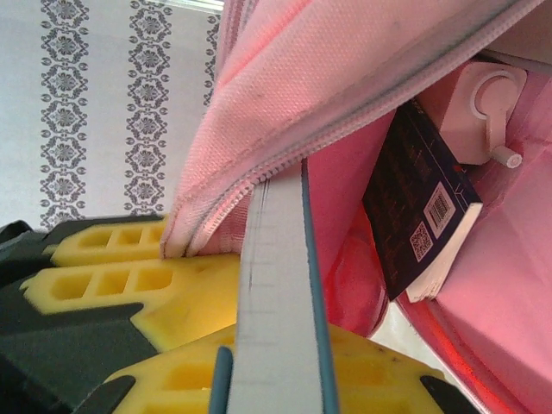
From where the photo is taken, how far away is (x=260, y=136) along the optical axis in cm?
10.3

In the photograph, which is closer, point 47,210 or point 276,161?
point 276,161

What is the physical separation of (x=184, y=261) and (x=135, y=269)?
1.5 centimetres

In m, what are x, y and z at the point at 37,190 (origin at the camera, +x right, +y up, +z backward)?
(-0.416, 0.036, -0.585)

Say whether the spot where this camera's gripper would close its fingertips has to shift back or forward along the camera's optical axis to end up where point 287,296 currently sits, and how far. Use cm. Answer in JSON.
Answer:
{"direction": "back", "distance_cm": 2.4}

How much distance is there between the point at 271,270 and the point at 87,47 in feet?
2.22

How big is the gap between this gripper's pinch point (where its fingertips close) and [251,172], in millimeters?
48

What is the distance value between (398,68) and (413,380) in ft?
0.28

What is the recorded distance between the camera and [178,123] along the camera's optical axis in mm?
641

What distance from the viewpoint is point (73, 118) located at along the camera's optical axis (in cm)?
59.0

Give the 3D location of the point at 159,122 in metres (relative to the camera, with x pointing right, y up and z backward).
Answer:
(-0.219, 0.164, -0.631)

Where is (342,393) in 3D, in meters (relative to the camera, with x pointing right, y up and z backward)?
(0.011, -0.031, -0.057)

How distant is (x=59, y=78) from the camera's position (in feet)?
1.90

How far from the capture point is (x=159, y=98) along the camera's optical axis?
0.63 metres

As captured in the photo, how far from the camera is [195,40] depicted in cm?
63.4

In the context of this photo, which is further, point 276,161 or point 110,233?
point 110,233

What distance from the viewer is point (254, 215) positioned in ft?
0.29

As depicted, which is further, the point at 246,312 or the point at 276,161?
the point at 276,161

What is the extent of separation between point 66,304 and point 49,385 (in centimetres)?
2.0

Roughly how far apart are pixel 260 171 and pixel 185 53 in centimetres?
62.2

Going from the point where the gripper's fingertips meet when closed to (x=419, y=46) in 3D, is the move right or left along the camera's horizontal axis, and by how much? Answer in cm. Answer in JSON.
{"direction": "right", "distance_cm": 4.1}

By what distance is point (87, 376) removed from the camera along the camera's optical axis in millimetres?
88

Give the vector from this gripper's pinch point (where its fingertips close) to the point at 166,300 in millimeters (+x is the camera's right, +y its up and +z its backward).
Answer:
(-31, 10, -1)

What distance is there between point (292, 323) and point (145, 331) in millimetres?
45

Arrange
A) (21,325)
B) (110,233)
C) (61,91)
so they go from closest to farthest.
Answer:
(21,325) → (110,233) → (61,91)

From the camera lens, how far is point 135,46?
0.61 m

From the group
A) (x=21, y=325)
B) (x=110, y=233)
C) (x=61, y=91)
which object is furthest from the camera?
(x=61, y=91)
